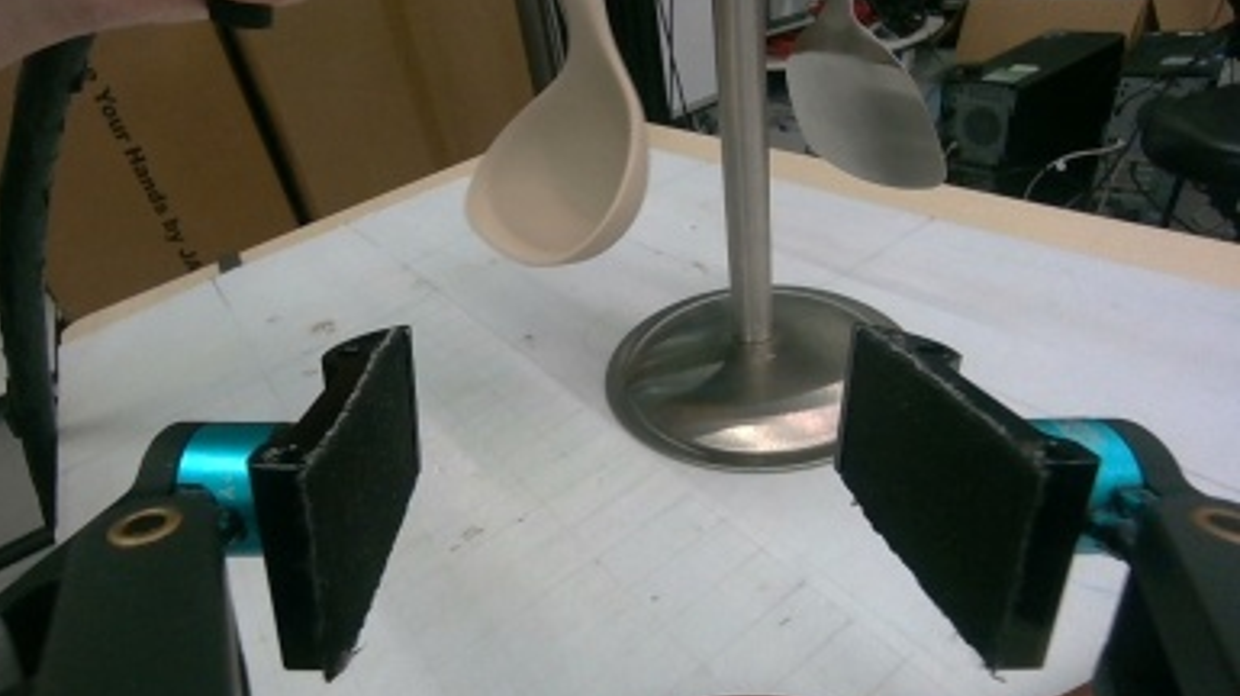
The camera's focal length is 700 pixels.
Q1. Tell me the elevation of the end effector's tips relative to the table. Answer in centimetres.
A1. I'd estimate 14.7 centimeters.

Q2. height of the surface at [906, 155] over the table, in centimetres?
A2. Its height is 9.1 centimeters.

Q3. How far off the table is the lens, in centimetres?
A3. It's 21.5 centimeters up.

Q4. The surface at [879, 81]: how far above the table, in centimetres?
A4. It's 12.5 centimeters up.

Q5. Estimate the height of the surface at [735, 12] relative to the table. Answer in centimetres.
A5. Its height is 16.5 centimeters.

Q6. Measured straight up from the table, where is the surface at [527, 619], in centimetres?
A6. Its height is 0.0 centimeters.

